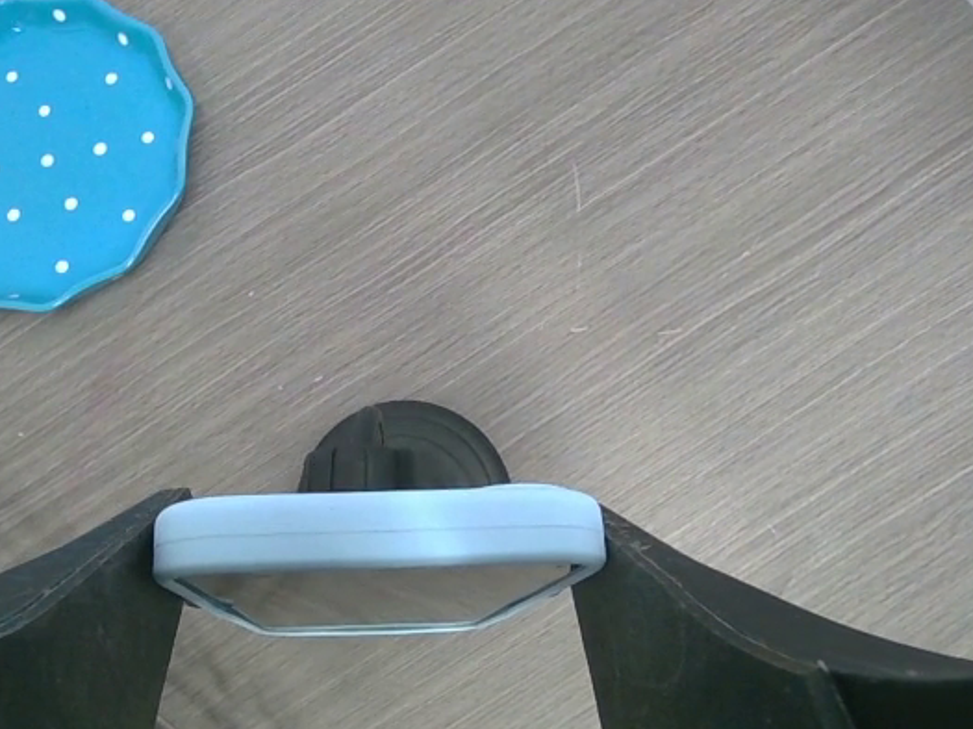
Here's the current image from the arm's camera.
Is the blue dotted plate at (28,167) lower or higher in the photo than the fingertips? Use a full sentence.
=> In the photo, the blue dotted plate at (28,167) appears higher than the fingertips.
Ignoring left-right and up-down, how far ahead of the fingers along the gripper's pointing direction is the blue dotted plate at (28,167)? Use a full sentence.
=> Only counting the approach direction, the blue dotted plate at (28,167) is forward of the fingertip plane by 31.2 cm.
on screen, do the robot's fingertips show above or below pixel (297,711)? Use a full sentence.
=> In the image, the robot's fingertips are above pixel (297,711).
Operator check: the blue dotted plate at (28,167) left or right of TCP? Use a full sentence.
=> To center on the blue dotted plate at (28,167), the arm must translate left.
